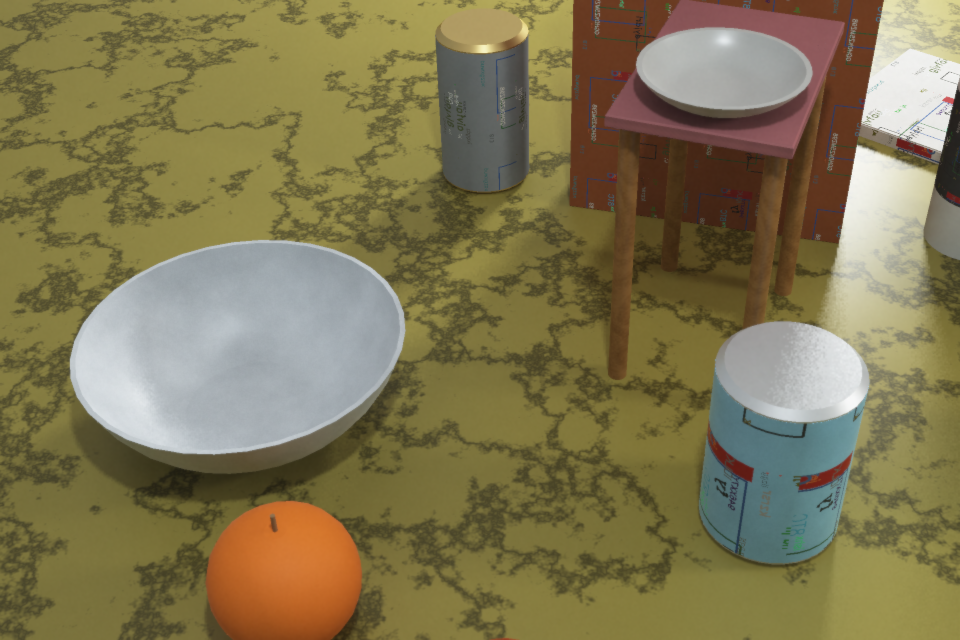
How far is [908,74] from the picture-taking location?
103.8cm

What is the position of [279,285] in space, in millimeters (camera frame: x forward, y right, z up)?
(800, -128, 22)

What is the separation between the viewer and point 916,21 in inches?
44.76

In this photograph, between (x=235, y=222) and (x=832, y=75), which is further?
(x=235, y=222)

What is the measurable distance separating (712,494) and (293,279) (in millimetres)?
305

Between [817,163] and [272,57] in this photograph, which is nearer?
[817,163]

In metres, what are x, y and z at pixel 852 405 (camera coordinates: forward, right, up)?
(0.592, 0.176, -0.040)

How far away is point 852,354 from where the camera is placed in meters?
0.616

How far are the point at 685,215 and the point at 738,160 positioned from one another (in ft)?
0.198

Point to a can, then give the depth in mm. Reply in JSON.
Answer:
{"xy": [483, 99], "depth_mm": 882}

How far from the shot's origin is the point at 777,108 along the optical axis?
648 millimetres

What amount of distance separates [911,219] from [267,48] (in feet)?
1.910

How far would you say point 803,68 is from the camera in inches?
25.51

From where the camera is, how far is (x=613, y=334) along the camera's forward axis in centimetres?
75.0

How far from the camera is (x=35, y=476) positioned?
0.721 meters

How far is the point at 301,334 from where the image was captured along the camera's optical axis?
794 millimetres

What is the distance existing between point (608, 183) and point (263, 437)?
321 millimetres

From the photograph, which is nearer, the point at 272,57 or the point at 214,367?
the point at 214,367
